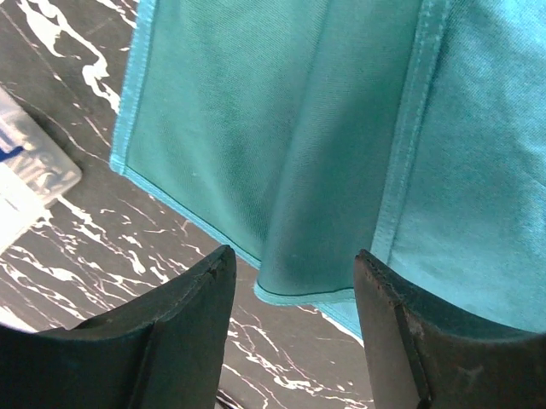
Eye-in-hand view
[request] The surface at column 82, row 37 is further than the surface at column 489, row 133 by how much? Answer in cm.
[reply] 4.6
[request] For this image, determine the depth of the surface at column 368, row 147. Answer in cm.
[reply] 13.7
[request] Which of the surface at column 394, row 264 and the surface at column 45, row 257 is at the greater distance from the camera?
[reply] surface at column 45, row 257
